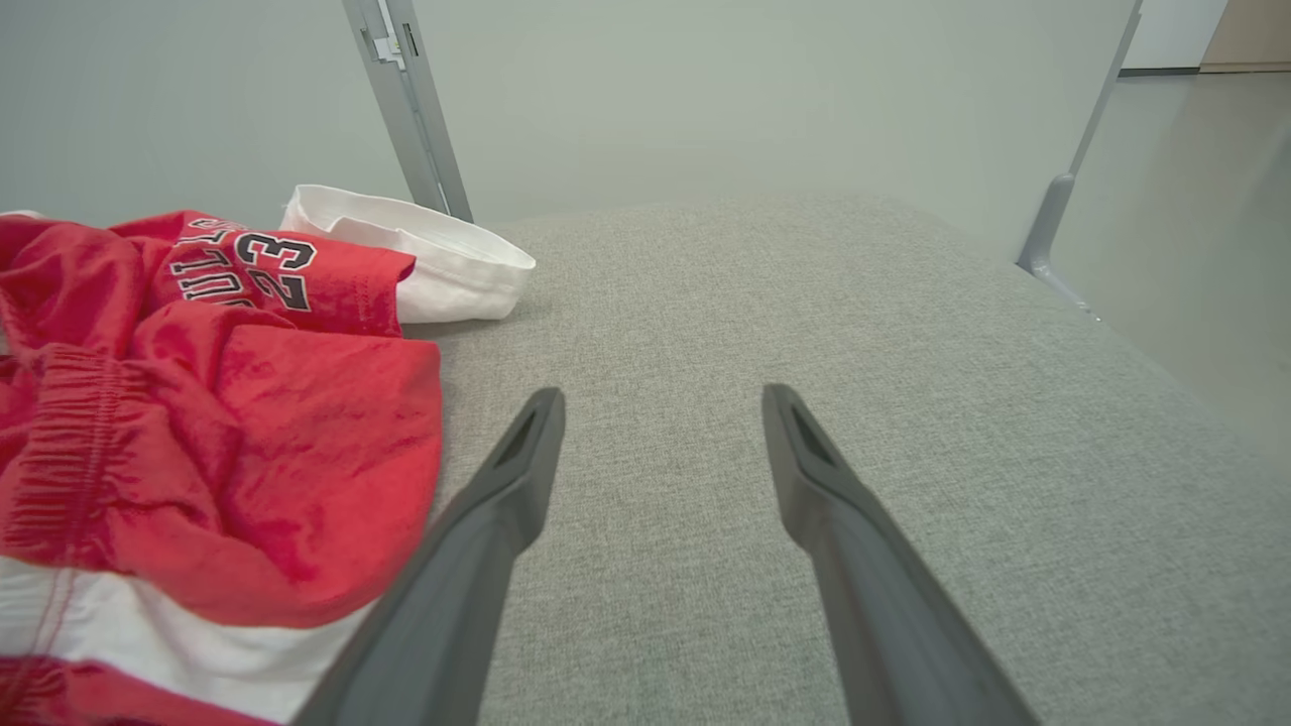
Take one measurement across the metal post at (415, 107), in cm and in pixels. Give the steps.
Actual span: about 7.5 cm
Edges: (383, 118), (438, 101)
Span in pixels = sqrt((438 - 383)^2 + (118 - 101)^2) = 58 px
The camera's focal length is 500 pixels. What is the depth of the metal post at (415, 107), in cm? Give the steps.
Depth = focal length * actual span / span in pixels = 500 * 7.5 / 58 = 64.7 cm
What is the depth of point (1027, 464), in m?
0.202
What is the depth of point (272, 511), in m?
0.163
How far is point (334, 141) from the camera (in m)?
0.646
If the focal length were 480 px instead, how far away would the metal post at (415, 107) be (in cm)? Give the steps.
Depth = focal length * actual span / span in pixels = 480 * 7.5 / 58 = 62.1 cm
